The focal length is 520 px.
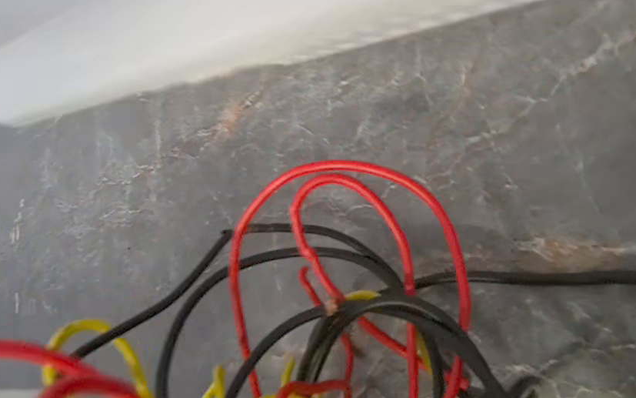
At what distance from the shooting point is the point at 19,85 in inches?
4.55

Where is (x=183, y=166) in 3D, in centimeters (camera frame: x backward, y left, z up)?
(-27.6, 6.4, 1.5)

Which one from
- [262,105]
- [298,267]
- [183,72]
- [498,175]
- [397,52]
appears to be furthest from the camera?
[262,105]

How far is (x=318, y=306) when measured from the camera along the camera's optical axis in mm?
198

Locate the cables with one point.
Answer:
(355, 172)

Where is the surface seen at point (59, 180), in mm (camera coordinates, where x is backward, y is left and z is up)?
(-386, 167, 11)

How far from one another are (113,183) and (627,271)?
0.941 feet

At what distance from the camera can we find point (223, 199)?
250 mm

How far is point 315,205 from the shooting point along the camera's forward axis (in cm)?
20.5

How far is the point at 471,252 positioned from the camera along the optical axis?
0.506ft

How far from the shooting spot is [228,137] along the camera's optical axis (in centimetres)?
25.0

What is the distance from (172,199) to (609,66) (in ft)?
0.714

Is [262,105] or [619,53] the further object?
[262,105]

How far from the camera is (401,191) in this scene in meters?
0.175

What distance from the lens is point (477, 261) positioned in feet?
0.501

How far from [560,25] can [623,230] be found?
0.057m

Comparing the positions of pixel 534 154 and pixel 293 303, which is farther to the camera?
pixel 293 303

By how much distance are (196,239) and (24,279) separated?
22.1 centimetres
